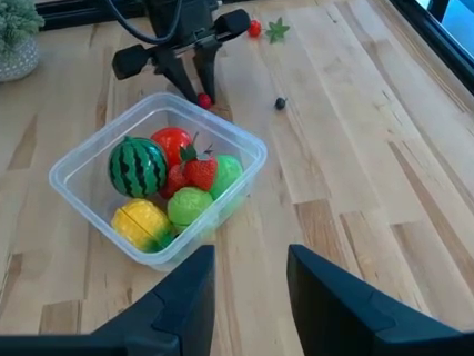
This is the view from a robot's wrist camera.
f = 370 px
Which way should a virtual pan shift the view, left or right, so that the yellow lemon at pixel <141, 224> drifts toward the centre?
left

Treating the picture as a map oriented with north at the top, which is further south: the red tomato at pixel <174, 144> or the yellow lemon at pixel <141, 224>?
the yellow lemon

